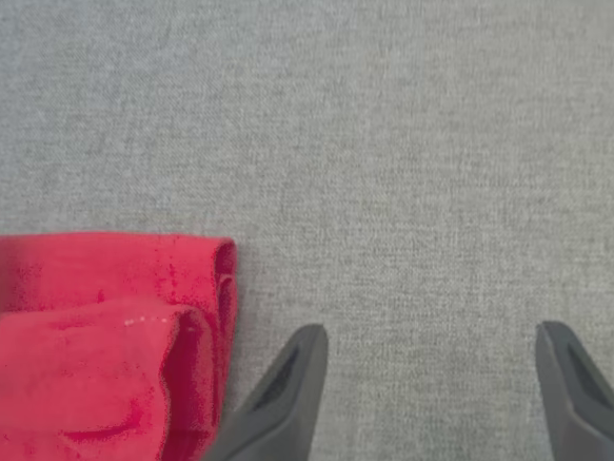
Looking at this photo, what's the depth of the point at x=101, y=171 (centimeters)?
18.2 cm.

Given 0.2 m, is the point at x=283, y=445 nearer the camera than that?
Yes.

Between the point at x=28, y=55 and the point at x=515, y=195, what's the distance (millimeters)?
180 mm.

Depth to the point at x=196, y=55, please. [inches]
7.4 in.

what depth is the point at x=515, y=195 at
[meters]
0.139 m.

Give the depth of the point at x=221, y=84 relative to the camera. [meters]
0.181 m.

